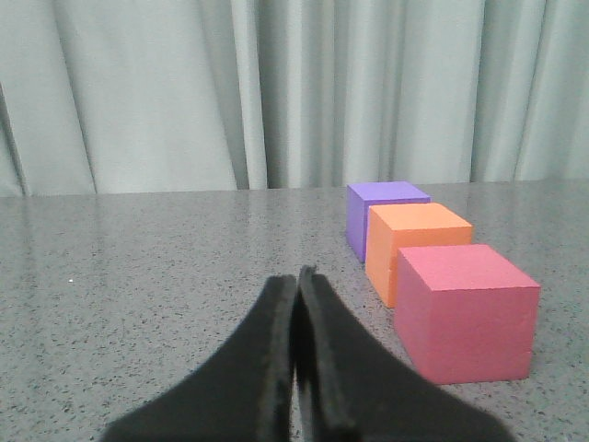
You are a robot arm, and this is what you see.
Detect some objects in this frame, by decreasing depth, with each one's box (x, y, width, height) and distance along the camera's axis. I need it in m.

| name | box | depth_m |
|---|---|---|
| white curtain | [0, 0, 589, 196] | 0.618 |
| purple cube | [346, 181, 85, 81] | 0.403 |
| orange cube | [365, 203, 108, 105] | 0.316 |
| red cube | [394, 244, 146, 140] | 0.239 |

